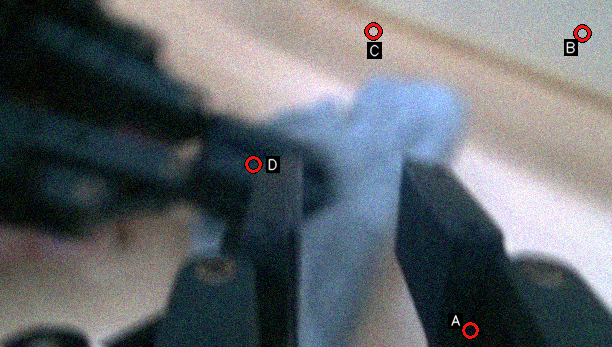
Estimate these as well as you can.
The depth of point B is 15.8 cm.
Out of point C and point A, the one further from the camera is point C.
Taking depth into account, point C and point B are 8.8 cm apart.
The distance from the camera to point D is 12.7 cm.
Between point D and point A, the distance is 7.1 cm.
